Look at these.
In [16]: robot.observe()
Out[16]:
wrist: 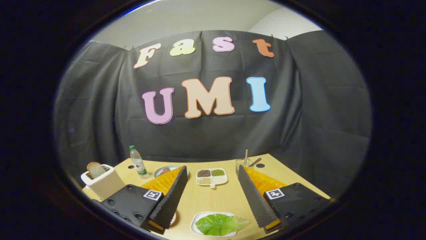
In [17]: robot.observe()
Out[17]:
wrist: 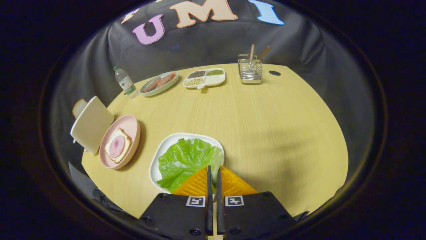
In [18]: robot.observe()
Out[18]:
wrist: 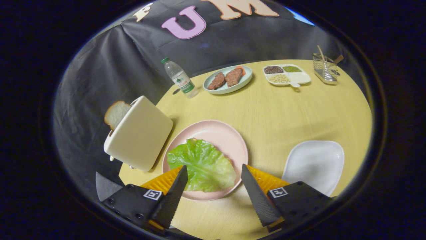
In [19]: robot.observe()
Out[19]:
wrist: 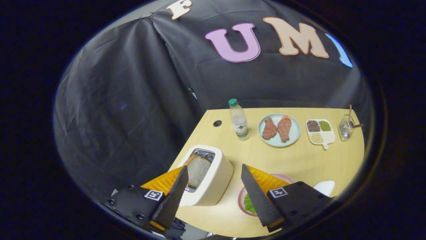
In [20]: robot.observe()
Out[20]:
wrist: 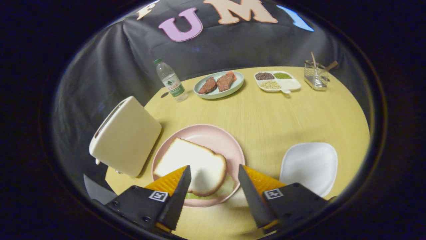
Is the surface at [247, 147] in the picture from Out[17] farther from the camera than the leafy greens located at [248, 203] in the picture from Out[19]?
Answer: No
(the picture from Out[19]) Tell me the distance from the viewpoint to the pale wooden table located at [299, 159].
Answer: 32.0 centimeters
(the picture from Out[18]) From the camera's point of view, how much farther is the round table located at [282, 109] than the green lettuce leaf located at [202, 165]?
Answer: 4.6 centimeters
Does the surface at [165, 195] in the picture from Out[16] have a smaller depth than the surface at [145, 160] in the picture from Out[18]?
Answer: Yes
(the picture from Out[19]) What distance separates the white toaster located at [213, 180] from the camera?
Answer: 24.4 centimeters
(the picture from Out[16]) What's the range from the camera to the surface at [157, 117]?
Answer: 79.8 centimeters
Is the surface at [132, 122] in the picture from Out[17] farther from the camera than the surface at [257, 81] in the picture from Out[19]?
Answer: No
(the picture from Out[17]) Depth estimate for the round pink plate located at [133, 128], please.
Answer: 27.3 centimeters
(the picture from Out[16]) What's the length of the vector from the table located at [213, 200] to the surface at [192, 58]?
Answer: 108.7 centimeters
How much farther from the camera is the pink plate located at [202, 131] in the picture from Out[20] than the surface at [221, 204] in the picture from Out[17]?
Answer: 20.3 centimeters
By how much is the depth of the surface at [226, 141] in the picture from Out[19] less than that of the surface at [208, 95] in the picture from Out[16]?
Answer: 24.4 centimeters
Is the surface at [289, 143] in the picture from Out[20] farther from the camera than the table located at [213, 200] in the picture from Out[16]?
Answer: No
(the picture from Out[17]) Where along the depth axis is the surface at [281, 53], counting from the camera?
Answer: 42.3 centimeters
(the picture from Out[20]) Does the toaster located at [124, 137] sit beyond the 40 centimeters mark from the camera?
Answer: No
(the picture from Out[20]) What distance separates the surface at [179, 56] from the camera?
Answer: 58.3 centimeters
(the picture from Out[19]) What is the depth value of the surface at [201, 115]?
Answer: 94.0 centimeters
